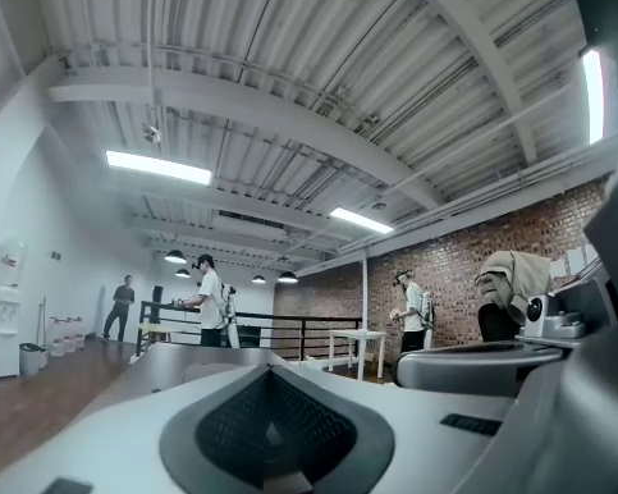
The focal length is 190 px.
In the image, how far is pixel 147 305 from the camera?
2.126 m

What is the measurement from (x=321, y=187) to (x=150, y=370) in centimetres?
308.7

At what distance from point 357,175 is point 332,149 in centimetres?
103.6

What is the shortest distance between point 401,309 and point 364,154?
2986 mm

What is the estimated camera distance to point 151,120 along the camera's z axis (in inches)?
60.34

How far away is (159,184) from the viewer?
244.4cm

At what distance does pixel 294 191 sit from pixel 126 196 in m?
3.376

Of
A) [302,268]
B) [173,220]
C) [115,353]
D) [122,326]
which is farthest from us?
[302,268]

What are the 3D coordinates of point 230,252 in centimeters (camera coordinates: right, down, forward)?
(-236.8, 15.4, 553.8)

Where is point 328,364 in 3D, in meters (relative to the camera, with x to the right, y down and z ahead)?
(0.416, 2.105, 3.170)

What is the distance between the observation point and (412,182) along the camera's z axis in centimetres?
256.3

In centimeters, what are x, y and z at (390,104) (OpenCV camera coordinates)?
(86.8, -142.4, 171.3)

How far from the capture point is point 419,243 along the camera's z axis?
3.691 metres

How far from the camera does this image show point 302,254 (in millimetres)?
5600

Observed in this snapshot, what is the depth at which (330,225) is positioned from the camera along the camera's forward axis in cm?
374.6

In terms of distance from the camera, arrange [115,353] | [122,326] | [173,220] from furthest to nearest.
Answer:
[173,220]
[122,326]
[115,353]

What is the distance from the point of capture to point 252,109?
140.3 cm

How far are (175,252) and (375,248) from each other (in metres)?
4.514

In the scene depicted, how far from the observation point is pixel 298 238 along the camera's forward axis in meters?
4.667

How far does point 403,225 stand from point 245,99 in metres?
3.153

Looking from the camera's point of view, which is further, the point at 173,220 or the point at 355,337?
the point at 173,220

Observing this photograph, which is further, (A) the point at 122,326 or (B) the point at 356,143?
(A) the point at 122,326

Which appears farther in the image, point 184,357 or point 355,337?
point 355,337
